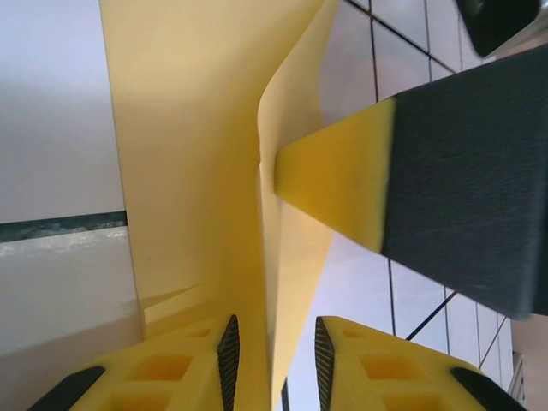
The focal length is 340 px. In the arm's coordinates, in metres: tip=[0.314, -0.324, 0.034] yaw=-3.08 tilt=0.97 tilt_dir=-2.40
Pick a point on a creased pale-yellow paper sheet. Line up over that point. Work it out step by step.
Creased pale-yellow paper sheet: at (214, 79)
Going straight down, the gripper lands at: (221, 317)
Offset right in the image ~ -0.005 m
Offset up in the image ~ 0.077 m
Image right, in the arm's axes = (cos(yaw), sin(yaw)) = (cos(-3.08), sin(-3.08)) = (-0.998, -0.062)
Image up, in the arm's axes = (-sin(yaw), cos(yaw)) = (0.062, -0.998)
Move = offset right * image right + offset up * image up = -0.005 * (-0.998, -0.062) + 0.077 * (0.062, -0.998) = (0.010, -0.077) m
New position = tip + move = (0.314, -0.324) + (0.010, -0.077) = (0.324, -0.401) m
Distance to move = sqrt(0.010**2 + (-0.077)**2) = 0.078 m
Lined up already (within 0.02 m)? 0.078 >= 0.02, so no
